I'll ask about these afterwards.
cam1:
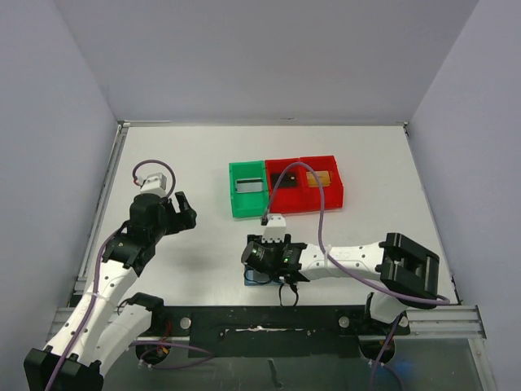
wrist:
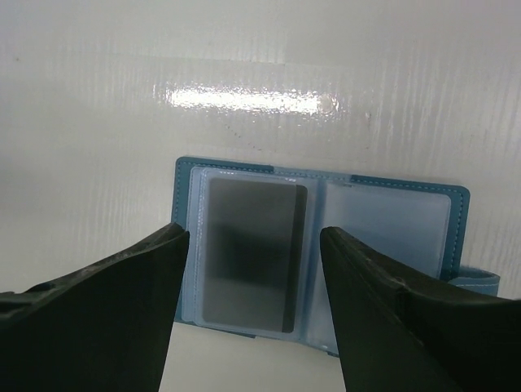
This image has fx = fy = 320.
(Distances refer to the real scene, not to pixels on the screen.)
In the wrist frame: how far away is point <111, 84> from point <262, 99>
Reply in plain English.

Measured point to point, point <262, 99> and point <111, 84> are 9.2 centimetres apart.

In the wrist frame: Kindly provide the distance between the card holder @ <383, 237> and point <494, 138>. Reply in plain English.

In the real scene, the card holder @ <383, 237> and point <494, 138> are separated by 7.6 centimetres, point to point.

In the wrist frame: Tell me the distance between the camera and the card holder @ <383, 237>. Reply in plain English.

The depth of the card holder @ <383, 237> is 17.3 centimetres.

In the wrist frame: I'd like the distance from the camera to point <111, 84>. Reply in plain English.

Looking through the camera, point <111, 84> is about 19.1 centimetres away.

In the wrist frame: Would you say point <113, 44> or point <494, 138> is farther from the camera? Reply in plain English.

Between point <494, 138> and point <113, 44>, the one that lies farther from the camera is point <113, 44>.

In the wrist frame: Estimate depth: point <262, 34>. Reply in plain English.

In camera coordinates, point <262, 34> has a depth of 17.5 centimetres.

